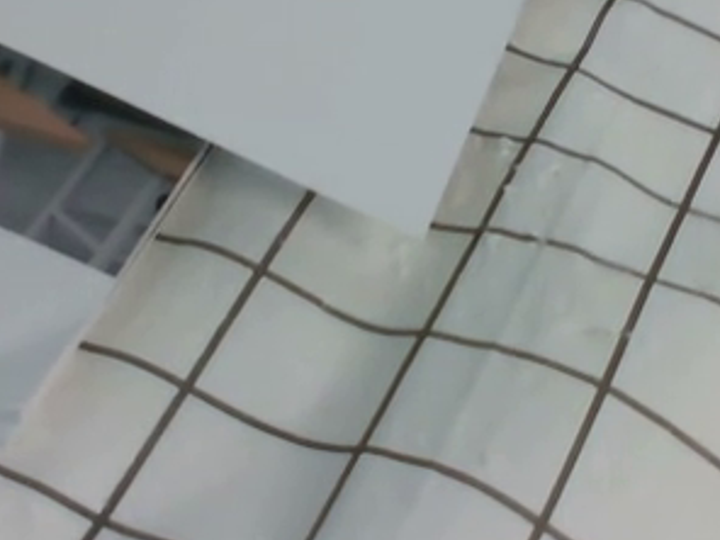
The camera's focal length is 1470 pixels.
Operator: Compute the depth of the spot at pixel (512, 164) in camera coordinates.
Robot: I'd say 41.9 centimeters.
Operator: Range to the spot at pixel (171, 409)?
Robot: It's about 35.4 centimeters away.
Operator: Can you tell how far the spot at pixel (329, 237) is from the camera?
Robot: It's about 39.2 centimeters away.
Operator: Distance of the spot at pixel (470, 127) relative to the spot at pixel (329, 237)?
Robot: I'd say 5.1 centimeters.
Operator: Along the viewing direction, how far away is the spot at pixel (3, 516)?
Robot: About 33.1 centimeters.
Operator: What's the distance from my viewpoint to the spot at pixel (3, 443)?
Robot: 34.2 centimeters or so.
Operator: Please tell me the depth of the spot at pixel (696, 485) as seen from the camera.
Robot: About 35.8 centimeters.
